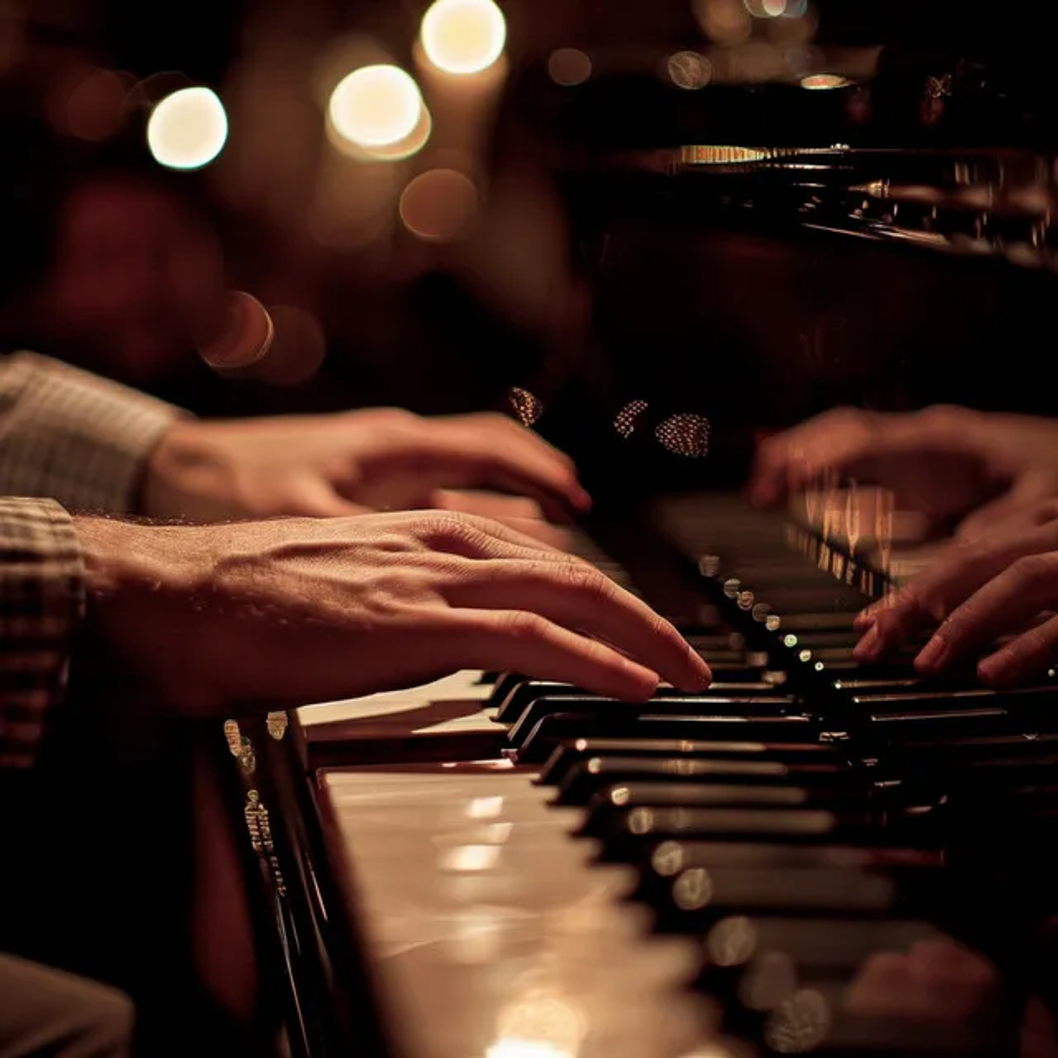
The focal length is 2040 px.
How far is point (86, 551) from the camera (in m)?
0.63
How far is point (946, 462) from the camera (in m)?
0.65
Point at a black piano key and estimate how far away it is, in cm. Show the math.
Location: (655, 729)
Edges: (509, 739), (817, 726)
Span in the image = sqrt((817 - 509)^2 + (739 - 726)^2) = 308 px
Physical span ≈ 9.3 cm
Distance from the camera = focal length * physical span / span in the image = 2040 * 9.3 / 308 = 61.6 cm
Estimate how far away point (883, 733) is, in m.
0.58
